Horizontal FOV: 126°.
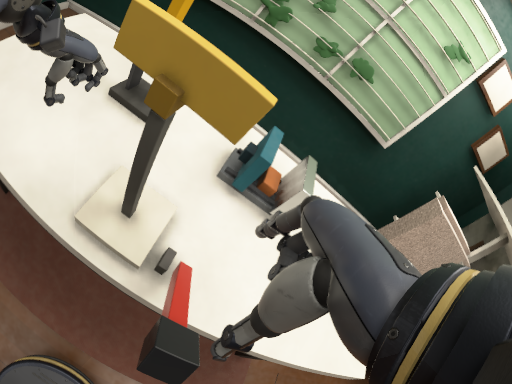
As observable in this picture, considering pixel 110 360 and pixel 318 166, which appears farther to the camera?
pixel 318 166

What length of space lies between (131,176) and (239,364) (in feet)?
4.316

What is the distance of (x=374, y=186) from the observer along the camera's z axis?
2.475m

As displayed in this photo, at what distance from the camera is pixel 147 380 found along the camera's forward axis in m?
0.805

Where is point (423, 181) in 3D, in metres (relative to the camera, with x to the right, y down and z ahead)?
(1.944, -0.122, 2.207)

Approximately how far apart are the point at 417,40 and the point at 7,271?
3091 millimetres

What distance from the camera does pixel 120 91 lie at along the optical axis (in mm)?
603

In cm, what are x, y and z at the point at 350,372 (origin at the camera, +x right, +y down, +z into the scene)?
(33.5, 64.0, 60.0)

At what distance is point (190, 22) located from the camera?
178.8cm

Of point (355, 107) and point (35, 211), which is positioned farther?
point (355, 107)

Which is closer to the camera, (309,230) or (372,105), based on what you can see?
(309,230)

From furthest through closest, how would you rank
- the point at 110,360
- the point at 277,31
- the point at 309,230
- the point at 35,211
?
1. the point at 277,31
2. the point at 110,360
3. the point at 35,211
4. the point at 309,230

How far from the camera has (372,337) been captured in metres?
0.058

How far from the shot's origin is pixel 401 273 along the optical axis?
7.1 centimetres

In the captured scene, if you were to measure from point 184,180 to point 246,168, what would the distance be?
7.03 inches

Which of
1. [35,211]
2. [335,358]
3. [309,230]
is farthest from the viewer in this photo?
[335,358]

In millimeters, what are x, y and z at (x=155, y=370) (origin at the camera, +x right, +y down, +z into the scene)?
(-113, 201, 189)

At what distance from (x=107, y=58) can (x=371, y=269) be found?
3.345 ft

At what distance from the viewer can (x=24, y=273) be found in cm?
68.8

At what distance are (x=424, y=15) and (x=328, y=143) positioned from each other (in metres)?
1.607

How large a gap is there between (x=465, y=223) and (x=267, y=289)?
3470mm

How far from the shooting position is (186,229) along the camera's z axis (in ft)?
1.848

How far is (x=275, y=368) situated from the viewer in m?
1.234
